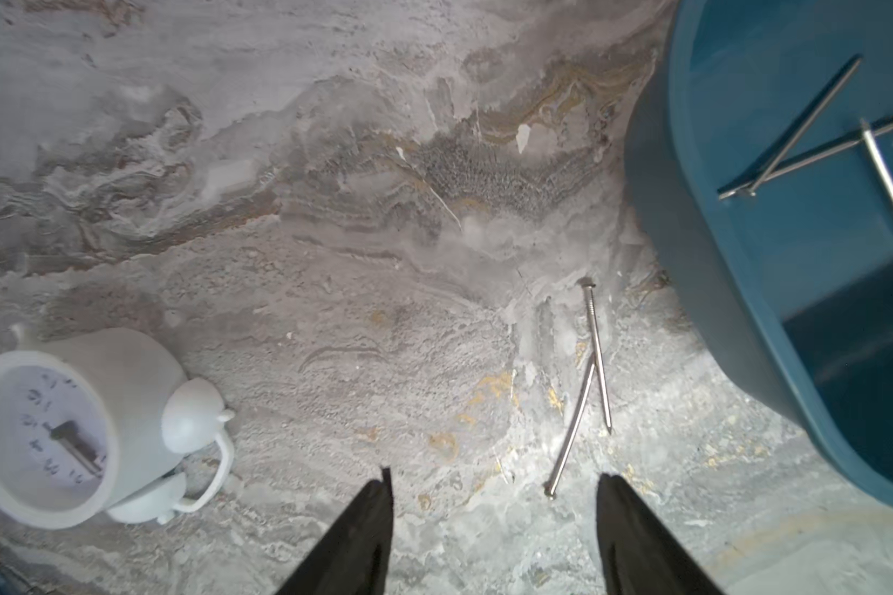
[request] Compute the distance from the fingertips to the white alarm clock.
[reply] 21.6 cm
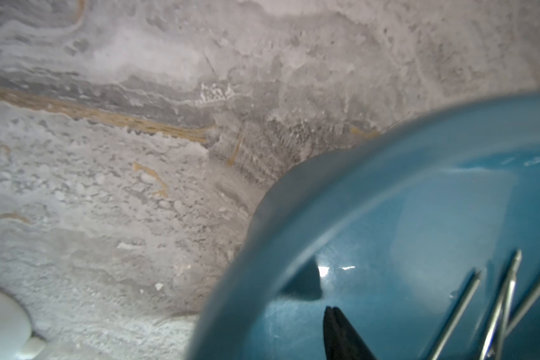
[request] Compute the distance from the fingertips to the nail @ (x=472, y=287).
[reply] 9.8 cm
